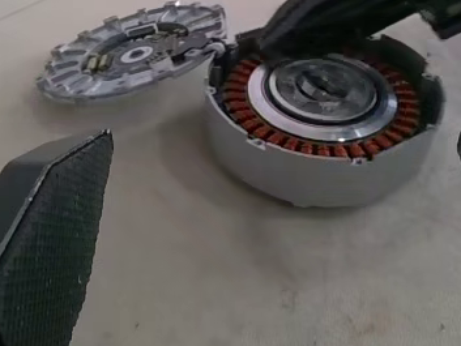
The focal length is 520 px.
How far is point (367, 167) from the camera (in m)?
0.164
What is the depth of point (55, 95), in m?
0.209
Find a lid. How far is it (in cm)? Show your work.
Pixel: (144, 48)
Edges: (40, 76), (224, 28)
Apparent size = √((224 - 40)² + (76 - 28)²) = 190 px
Actual size ≈ 8.2 cm
Distance = focal length × actual size / apparent size = 520 × 8.2 / 190 = 22.4 cm
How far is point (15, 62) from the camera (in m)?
0.240
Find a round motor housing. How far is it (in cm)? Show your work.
Pixel: (333, 128)
Edges: (209, 131), (440, 117)
Apparent size = √((440 - 209)² + (131 - 117)²) = 231 px
Actual size ≈ 8.3 cm
Distance = focal length × actual size / apparent size = 520 × 8.3 / 231 = 18.7 cm
